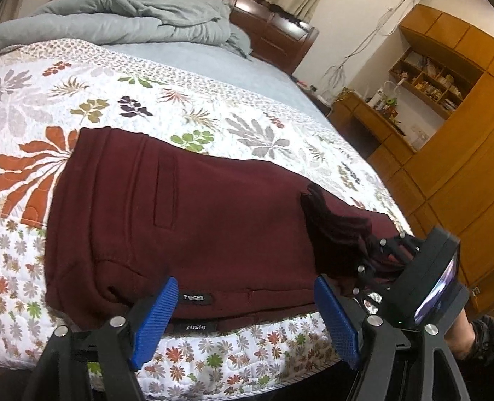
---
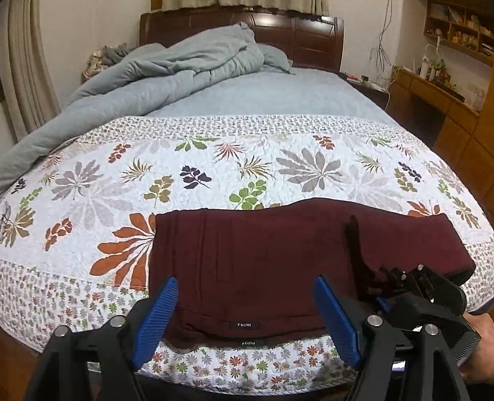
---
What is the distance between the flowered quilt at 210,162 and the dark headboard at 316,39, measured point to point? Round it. About 1.75 metres.
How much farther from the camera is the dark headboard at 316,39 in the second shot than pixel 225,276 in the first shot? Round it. 1.25 metres.
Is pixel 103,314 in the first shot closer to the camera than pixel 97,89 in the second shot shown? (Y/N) Y.
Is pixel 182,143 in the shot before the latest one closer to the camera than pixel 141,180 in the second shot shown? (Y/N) Y.
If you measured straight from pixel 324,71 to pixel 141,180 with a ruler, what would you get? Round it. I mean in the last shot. About 1.78 metres.
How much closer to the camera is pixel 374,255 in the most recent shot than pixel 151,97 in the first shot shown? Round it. 0.08 metres.
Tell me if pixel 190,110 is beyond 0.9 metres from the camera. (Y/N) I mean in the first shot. N.
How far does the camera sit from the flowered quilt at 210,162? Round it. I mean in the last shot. About 0.50 metres.
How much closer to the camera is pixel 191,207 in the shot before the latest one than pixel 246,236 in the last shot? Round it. 0.11 metres.
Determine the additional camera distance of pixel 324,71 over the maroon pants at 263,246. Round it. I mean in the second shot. About 1.23 metres.
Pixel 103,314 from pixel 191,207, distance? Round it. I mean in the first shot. About 0.13 metres.
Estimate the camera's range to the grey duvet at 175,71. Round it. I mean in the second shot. About 0.88 metres.
